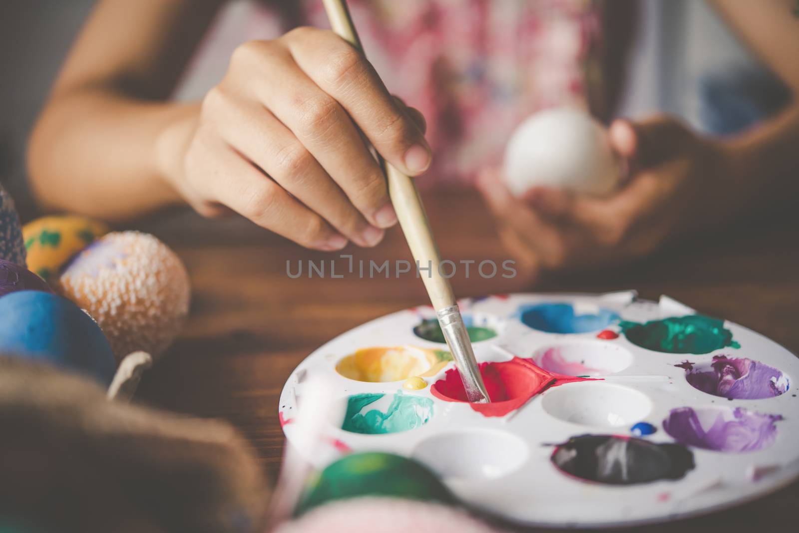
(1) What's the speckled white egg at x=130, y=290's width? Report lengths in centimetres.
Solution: Something like 5.0 cm.
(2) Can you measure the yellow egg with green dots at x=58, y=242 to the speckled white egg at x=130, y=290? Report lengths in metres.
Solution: Estimated: 0.066 m.
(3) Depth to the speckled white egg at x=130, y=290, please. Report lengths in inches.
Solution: Depth: 13.0 in.
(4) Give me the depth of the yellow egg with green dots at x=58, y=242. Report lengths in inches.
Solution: It's about 14.7 in away.
